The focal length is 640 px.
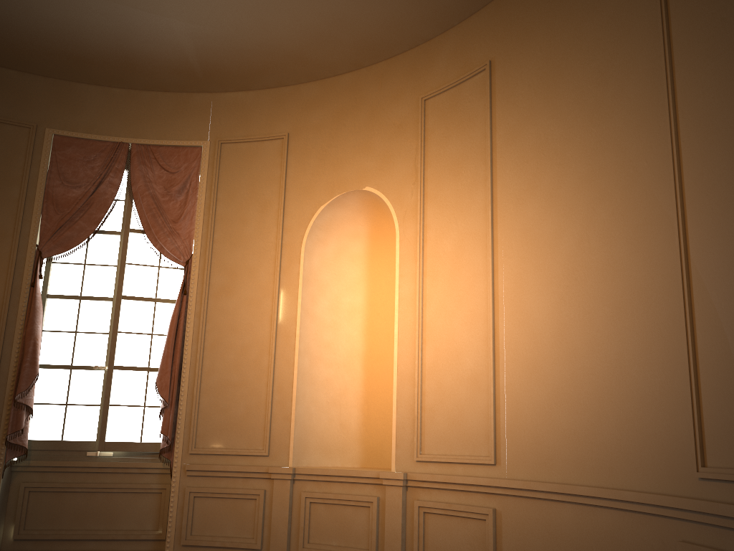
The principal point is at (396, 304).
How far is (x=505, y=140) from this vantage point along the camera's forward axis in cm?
432

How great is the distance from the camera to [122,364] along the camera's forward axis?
5.51 metres

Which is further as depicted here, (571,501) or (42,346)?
(42,346)

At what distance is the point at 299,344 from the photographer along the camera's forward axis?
523 cm

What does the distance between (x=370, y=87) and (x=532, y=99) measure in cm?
177

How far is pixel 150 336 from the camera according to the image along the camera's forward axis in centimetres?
563

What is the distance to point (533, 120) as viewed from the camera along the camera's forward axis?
411cm

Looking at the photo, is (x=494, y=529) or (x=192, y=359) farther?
(x=192, y=359)

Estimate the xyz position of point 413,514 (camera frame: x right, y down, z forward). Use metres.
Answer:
(0.12, 1.45, 4.40)

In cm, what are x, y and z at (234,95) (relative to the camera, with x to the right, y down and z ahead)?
(-151, -195, 593)

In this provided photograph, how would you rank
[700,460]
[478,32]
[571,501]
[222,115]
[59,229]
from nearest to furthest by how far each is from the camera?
[700,460]
[571,501]
[478,32]
[59,229]
[222,115]

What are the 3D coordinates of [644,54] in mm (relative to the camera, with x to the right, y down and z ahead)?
(1254, -1265, 3209)

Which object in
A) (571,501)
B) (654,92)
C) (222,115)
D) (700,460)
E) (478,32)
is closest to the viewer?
(700,460)

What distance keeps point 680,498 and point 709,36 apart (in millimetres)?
1955

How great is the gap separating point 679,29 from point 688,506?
212cm

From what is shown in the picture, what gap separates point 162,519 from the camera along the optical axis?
5.37m

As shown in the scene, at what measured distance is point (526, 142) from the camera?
4.15 metres

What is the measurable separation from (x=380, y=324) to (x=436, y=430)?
1.32m

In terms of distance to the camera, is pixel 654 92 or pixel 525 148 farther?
pixel 525 148

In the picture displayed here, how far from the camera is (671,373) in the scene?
284 cm

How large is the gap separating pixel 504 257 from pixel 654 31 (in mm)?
1569

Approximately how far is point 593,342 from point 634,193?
803mm

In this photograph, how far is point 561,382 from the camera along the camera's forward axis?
3.60 metres
